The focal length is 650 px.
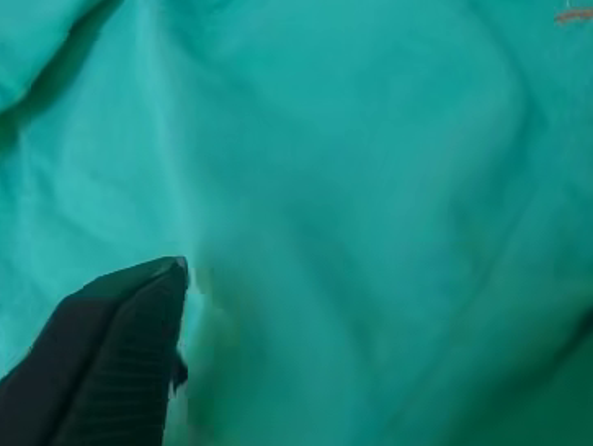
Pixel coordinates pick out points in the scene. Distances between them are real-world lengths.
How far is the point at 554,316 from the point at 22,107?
0.189m

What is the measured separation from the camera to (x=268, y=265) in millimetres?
102

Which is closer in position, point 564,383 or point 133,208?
point 564,383

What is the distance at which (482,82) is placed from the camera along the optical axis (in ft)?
0.318

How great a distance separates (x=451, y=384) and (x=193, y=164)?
64mm

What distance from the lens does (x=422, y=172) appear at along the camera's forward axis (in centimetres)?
9.6

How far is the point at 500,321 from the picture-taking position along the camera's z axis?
81 mm

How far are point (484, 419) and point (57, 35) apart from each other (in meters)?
0.177

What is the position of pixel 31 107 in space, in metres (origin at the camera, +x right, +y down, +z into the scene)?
(-0.085, -0.038, 0.213)

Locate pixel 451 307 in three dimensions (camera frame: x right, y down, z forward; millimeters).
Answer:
(21, 11, 84)

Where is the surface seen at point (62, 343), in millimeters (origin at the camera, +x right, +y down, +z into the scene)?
(-26, 13, 73)

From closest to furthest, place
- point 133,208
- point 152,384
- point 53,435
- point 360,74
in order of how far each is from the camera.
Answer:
1. point 53,435
2. point 152,384
3. point 360,74
4. point 133,208

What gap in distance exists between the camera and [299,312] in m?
0.095

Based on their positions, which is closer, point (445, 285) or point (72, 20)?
point (445, 285)

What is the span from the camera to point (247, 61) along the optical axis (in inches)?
5.42

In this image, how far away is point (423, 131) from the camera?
0.101m

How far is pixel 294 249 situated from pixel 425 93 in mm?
33

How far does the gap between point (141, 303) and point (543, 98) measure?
6.3 centimetres

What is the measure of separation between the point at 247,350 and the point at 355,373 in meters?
0.019

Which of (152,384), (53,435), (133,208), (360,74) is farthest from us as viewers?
(133,208)

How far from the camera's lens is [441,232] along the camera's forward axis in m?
0.090

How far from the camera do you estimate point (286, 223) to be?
0.105 m
